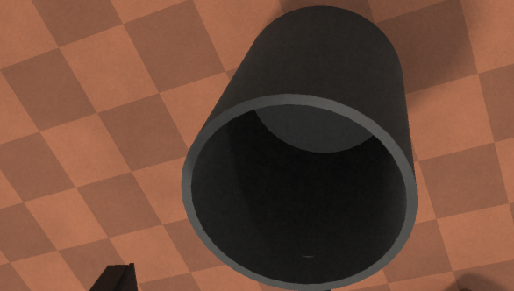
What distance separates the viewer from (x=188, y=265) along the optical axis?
30.1 centimetres

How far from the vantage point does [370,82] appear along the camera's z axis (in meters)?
0.162

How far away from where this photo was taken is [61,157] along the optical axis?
28.0 cm

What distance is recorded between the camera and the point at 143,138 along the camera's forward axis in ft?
0.870

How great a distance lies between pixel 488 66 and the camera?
216mm

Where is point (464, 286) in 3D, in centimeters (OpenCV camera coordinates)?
(10.7, 7.3, 27.3)

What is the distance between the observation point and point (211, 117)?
0.153 metres

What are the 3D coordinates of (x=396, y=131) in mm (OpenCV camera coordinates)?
(39, -4, 150)

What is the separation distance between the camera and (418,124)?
23.4cm

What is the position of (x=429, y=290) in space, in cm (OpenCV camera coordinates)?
(9.0, 7.6, 27.9)

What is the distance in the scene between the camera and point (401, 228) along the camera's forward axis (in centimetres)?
15.6

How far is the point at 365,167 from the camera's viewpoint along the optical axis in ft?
0.717
